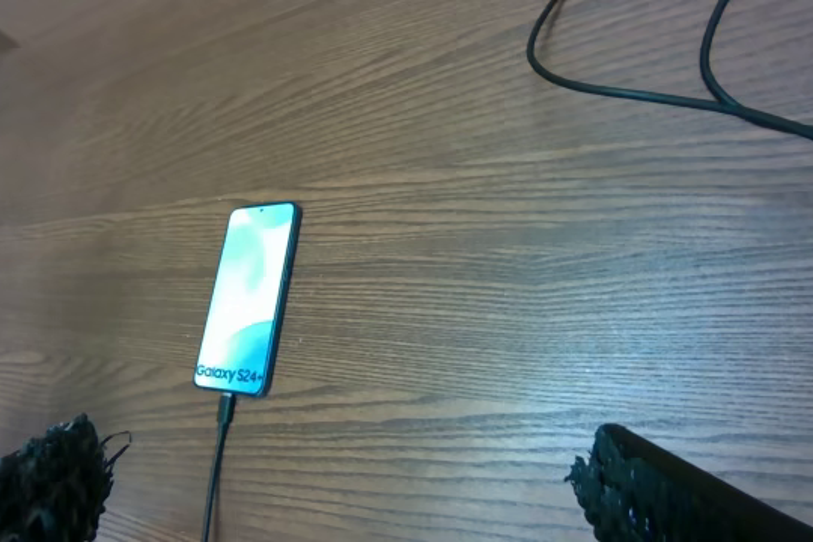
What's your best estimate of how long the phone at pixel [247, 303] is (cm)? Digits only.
15.7
